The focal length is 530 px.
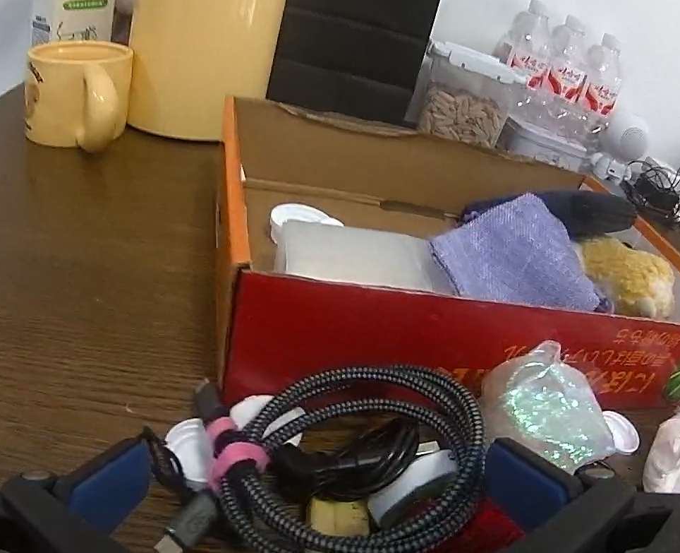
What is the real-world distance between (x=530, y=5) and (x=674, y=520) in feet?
2.349

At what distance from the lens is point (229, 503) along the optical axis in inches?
5.94

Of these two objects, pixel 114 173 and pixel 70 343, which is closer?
pixel 70 343

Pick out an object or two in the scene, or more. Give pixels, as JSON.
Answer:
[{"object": "coiled braided cable", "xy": [365, 463]}]

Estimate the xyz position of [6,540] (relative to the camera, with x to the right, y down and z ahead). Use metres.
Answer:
(-0.062, 0.048, 0.075)

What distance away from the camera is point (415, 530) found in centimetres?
13.4

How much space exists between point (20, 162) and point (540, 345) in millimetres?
386

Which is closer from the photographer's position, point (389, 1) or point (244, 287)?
point (244, 287)

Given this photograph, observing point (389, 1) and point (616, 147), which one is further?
point (616, 147)

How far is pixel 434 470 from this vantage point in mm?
160

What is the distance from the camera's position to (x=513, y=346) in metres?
0.217

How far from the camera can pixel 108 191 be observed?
34.6cm

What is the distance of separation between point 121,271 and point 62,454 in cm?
12.5

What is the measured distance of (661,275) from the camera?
298 mm

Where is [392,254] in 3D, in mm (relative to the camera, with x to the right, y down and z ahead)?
(27, -11, 270)

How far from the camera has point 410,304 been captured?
19.2 centimetres

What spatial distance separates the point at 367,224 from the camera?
0.391 m

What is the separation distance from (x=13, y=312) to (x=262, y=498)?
0.168 m
